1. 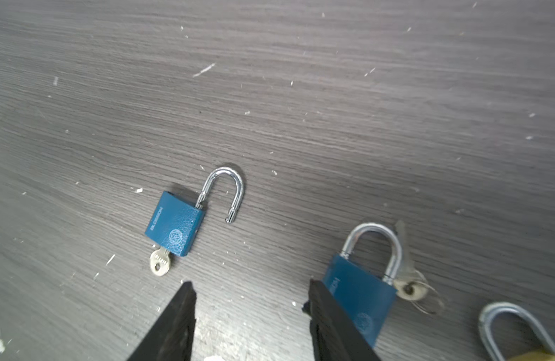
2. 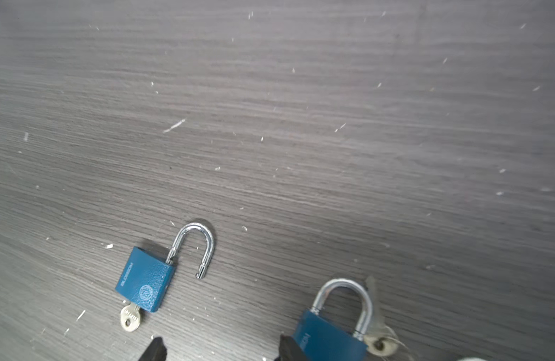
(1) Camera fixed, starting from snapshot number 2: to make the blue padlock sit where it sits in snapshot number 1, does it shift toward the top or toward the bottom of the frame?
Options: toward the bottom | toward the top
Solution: toward the top
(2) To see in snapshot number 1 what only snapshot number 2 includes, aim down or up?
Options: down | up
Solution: up
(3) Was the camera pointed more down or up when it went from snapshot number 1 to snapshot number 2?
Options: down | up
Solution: up
